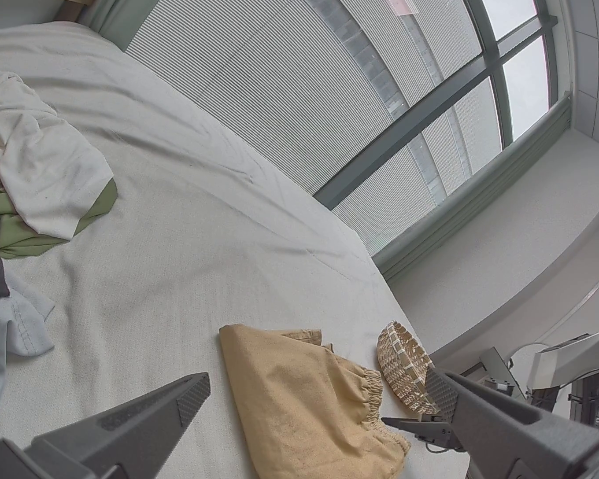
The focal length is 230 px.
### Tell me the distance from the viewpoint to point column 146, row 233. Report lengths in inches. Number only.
10.6

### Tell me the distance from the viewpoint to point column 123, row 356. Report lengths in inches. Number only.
6.2

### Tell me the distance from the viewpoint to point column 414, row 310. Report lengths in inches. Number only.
70.4

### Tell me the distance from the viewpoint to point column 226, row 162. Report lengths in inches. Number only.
25.5

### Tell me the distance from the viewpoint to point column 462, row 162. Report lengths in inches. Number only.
58.8

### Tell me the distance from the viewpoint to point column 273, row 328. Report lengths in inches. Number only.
13.0

